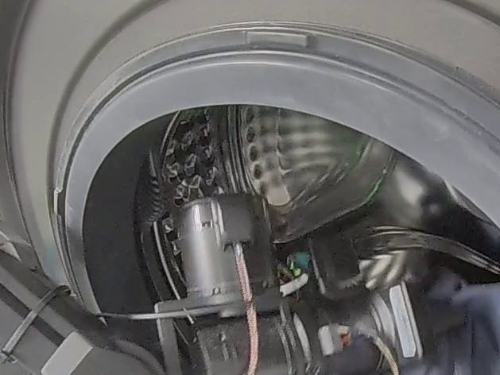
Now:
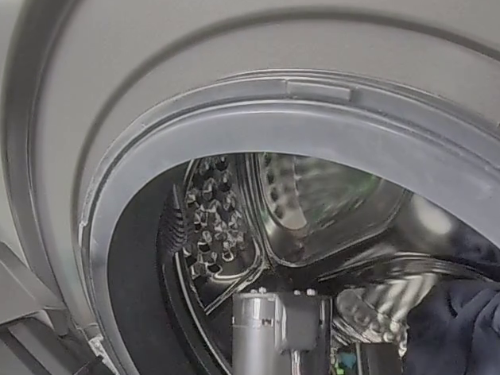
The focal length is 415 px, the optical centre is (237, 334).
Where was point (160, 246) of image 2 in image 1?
[137, 216]
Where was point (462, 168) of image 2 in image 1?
[419, 110]
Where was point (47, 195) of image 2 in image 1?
[23, 163]
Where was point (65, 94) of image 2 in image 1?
[38, 58]
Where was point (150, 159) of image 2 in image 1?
[122, 117]
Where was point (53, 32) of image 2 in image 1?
out of view
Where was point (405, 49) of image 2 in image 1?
out of view
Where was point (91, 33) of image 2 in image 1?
out of view
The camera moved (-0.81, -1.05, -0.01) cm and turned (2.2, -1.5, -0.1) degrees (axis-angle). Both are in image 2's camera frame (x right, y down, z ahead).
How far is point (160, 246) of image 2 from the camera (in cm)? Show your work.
Same point in image 1: (137, 216)
Lens distortion: too large to triangulate
Depth by eye ≈ 26.9 cm
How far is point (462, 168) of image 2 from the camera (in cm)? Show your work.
Same point in image 1: (419, 110)
Lens distortion: too large to triangulate
Depth by eye ≈ 8.9 cm
